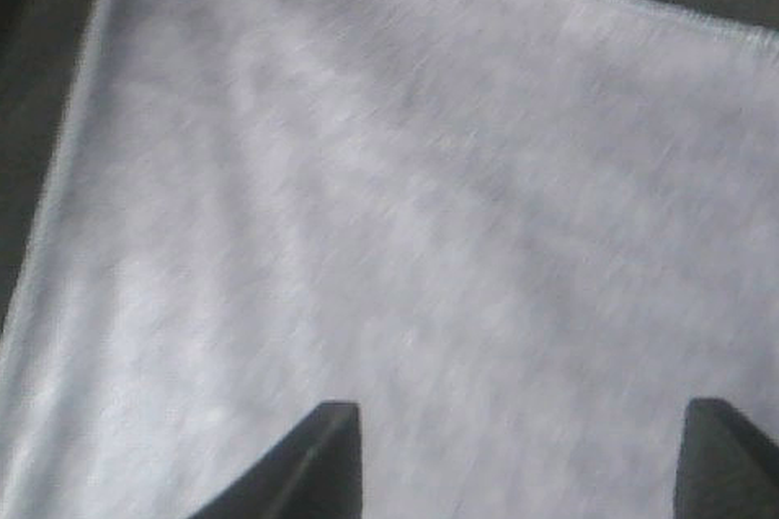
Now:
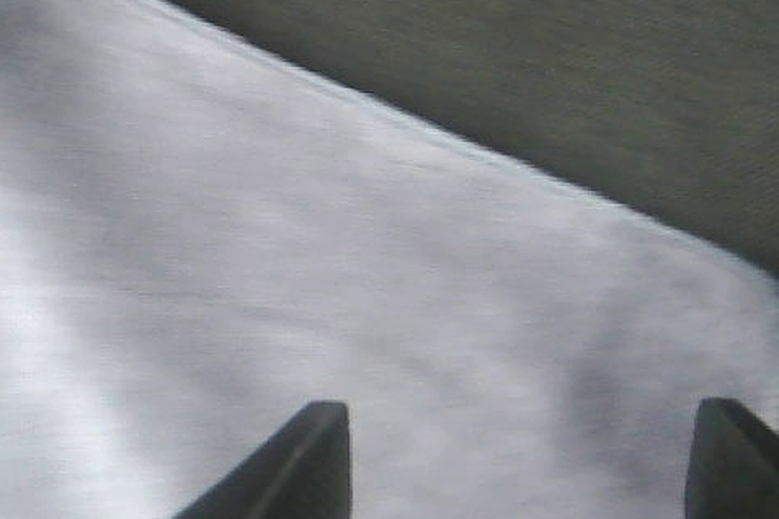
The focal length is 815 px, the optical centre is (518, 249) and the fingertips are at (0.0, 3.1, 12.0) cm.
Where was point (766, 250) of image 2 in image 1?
out of view
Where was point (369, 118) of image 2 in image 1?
out of view
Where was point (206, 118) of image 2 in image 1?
[459, 10]
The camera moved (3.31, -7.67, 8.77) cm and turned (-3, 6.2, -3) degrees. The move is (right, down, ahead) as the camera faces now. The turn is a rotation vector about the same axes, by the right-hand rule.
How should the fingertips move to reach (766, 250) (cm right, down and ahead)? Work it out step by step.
Match in image 1: out of view, so can't triangulate
Estimated depth ≈ 20.5 cm
Right of the camera = (x - centre x) × depth / focal length = (766 - 518) × 20.5 / 815 = 6.2 cm
Down from the camera = (y - centre y) × depth / focal length = (250 - 249) × 20.5 / 815 = 0.0 cm
From the fingertips = (right, down, depth) - fingertips = (6.2, 0.0, 20.5) - (0.0, 3.1, 12.0) = (6.2, -3.1, 8.5) cm
Between the fingers? no
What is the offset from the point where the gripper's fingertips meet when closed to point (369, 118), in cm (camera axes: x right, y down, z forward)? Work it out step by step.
Match in image 1: out of view, so can't triangulate
Estimated depth ≈ 22.1 cm
Right of the camera = (x - centre x) × depth / focal length = (369 - 518) × 22.1 / 815 = -4.0 cm
Down from the camera = (y - centre y) × depth / focal length = (118 - 249) × 22.1 / 815 = -3.6 cm
From the fingertips = (right, down, depth) - fingertips = (-4.0, -3.6, 22.1) - (0.0, 3.1, 12.0) = (-4.0, -6.7, 10.1) cm
Between the fingers? no
